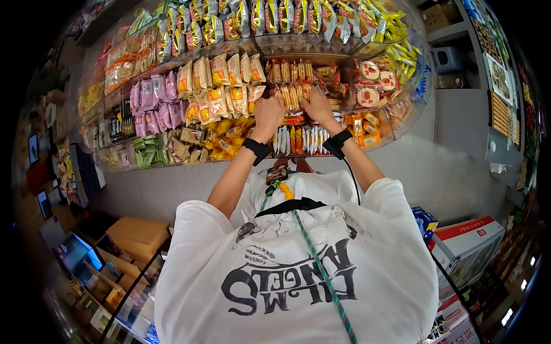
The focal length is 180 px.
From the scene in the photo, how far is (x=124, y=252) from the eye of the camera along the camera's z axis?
5.578ft

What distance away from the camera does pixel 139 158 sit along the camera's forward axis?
2.806 ft

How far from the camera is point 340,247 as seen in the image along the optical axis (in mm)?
248

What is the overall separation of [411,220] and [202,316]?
13.60 inches

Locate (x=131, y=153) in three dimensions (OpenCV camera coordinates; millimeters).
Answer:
(-1041, -195, 886)

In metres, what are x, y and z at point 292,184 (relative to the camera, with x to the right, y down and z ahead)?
(0.029, 0.008, 0.501)

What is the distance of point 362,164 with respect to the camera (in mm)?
413

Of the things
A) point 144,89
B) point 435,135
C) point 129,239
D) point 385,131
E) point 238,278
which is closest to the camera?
point 238,278

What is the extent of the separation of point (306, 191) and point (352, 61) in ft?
1.584

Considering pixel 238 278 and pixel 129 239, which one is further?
pixel 129 239

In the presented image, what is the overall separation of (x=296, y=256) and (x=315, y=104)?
0.380 m

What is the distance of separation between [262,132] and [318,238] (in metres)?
0.283

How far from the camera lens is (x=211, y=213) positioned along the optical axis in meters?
0.341

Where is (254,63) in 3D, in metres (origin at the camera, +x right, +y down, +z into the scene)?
(-0.083, -0.363, 0.454)

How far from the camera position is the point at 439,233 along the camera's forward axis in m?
1.367

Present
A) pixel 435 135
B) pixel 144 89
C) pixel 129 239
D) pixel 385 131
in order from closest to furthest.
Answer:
pixel 144 89 < pixel 385 131 < pixel 435 135 < pixel 129 239

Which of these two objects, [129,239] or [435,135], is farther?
[129,239]

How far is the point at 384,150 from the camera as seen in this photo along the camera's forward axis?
1488 millimetres

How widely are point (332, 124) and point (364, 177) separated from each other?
158 millimetres

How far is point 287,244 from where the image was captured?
0.933 feet

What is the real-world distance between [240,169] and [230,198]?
7.6 centimetres

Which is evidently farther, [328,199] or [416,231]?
[328,199]

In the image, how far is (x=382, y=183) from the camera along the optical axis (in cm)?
35.2
